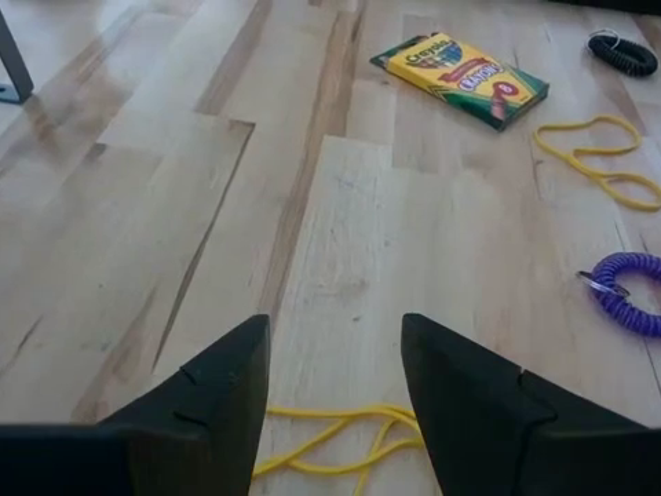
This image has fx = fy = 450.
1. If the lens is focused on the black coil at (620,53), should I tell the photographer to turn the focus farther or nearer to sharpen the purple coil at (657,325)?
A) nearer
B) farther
A
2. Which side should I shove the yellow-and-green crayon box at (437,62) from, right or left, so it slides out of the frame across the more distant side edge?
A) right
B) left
A
